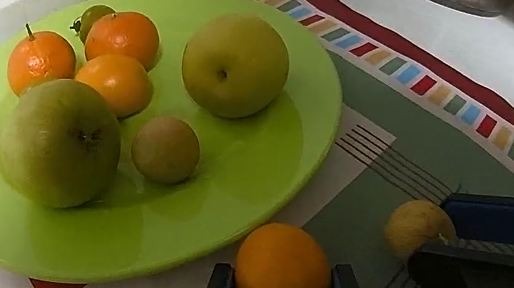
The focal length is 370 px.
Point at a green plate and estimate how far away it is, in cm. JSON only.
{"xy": [317, 108], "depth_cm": 17.1}
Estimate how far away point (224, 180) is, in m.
0.146
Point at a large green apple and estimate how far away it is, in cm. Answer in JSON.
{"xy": [61, 142], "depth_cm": 11.0}
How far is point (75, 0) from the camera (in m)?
0.219
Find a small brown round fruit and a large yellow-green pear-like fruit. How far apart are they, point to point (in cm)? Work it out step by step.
Small brown round fruit: at (165, 150), depth ≈ 13.5 cm
Large yellow-green pear-like fruit: at (235, 67), depth ≈ 14.8 cm
Difference across the image ≈ 4.4 cm
Depth difference = 14.8 - 13.5 = 1.3 cm
Total distance = √(difference across the image² + depth difference²) = √(4.4² + 1.3²) = 4.6 cm
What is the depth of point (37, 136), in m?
0.105
